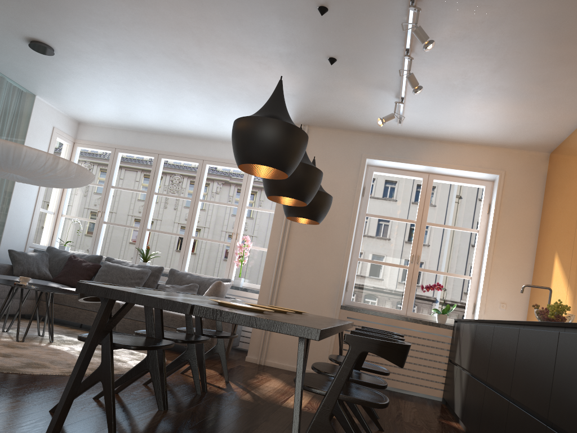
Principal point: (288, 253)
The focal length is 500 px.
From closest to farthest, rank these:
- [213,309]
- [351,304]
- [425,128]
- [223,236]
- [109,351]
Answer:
[213,309], [109,351], [425,128], [351,304], [223,236]

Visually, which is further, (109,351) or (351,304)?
(351,304)

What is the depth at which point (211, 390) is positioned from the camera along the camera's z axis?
372 centimetres

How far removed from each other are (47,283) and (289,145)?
14.5ft

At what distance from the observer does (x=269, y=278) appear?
5680mm

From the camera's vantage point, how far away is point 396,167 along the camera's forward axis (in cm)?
577

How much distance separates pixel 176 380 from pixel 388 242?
53665mm

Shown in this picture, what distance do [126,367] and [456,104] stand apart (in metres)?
3.65

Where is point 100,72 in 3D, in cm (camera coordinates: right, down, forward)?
(-202, -195, 536)

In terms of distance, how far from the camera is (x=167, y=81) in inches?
207

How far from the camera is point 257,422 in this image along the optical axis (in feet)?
10.0

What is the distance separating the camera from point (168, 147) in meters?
7.16

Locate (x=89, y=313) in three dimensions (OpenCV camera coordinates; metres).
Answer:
(-2.15, 0.64, 5.40)

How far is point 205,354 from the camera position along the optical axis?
4176 mm

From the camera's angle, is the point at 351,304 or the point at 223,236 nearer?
the point at 351,304

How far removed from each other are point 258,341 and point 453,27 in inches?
144

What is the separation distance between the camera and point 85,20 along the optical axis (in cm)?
427

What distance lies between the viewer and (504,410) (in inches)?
111

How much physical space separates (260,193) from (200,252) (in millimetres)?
10666

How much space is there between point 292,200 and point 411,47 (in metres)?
1.45

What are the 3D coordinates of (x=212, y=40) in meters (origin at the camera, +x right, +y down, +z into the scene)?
(-0.64, -1.80, 4.21)

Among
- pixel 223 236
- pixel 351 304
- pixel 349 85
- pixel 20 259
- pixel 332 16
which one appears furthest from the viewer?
pixel 223 236

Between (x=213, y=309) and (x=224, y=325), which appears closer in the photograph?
(x=213, y=309)
